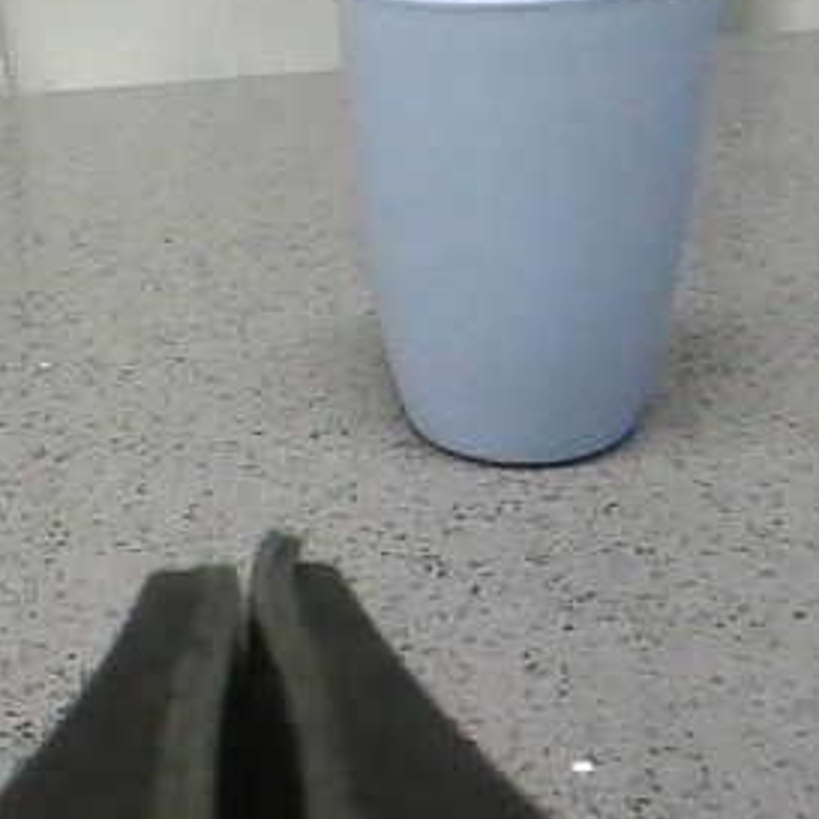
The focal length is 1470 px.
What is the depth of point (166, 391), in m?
0.373
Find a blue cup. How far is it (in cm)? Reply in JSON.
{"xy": [529, 190], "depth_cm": 28.7}
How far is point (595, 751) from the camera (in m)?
0.236
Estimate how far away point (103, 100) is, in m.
0.651
